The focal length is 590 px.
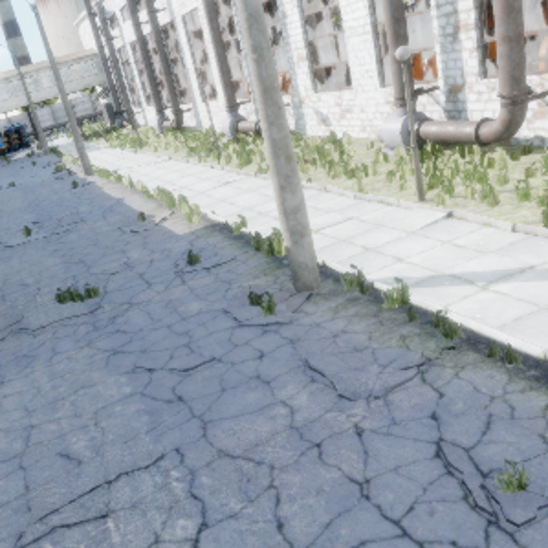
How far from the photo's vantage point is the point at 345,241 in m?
13.0

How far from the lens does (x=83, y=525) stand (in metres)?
6.21

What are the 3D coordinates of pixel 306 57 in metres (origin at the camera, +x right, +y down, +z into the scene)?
(1.18, -8.85, 24.73)

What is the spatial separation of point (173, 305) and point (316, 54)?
1747cm

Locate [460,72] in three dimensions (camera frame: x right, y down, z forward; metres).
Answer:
(5.20, -5.77, 17.99)

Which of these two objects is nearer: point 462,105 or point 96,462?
point 96,462

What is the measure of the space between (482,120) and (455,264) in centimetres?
730

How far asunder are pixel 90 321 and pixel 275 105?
5.68 m

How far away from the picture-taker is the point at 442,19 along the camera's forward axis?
17895 millimetres

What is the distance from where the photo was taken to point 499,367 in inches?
301

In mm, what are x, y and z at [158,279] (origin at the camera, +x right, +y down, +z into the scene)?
(-2705, 130, 13235)

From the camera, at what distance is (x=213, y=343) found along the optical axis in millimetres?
9702

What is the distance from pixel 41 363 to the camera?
10.3 m

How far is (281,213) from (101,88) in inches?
2278

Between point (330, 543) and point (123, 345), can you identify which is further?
point (123, 345)

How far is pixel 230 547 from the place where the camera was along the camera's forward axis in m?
5.62

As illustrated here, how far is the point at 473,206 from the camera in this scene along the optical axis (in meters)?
13.3

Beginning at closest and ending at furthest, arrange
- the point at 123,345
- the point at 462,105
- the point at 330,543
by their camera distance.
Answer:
the point at 330,543 < the point at 123,345 < the point at 462,105

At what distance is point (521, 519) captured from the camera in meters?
5.34

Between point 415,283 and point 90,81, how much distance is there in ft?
183

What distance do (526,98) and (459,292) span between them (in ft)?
25.7

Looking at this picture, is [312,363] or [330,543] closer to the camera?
[330,543]

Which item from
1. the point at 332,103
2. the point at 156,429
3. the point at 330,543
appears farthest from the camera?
the point at 332,103
